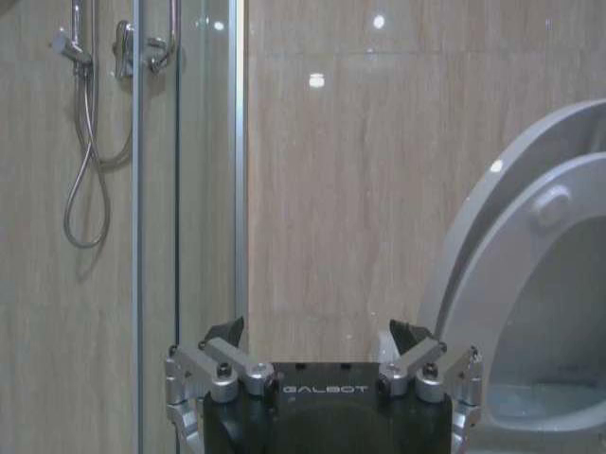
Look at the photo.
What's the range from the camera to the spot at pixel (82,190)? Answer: about 0.976 m
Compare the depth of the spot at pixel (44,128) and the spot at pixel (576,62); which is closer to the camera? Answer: the spot at pixel (576,62)
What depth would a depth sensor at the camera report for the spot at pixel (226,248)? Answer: about 0.844 m
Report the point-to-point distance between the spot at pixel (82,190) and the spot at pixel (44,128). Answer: about 0.208 m
